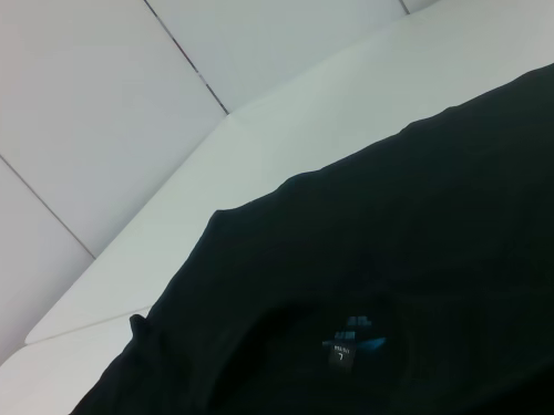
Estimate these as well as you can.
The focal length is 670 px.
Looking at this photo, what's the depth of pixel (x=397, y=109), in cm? about 70.9 cm
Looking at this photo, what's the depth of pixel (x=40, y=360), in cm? about 76.8 cm
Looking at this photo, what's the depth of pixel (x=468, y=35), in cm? about 76.4 cm
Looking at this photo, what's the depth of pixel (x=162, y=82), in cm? about 118.3 cm
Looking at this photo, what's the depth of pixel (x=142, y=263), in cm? about 83.2 cm
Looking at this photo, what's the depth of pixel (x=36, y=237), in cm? about 97.1 cm
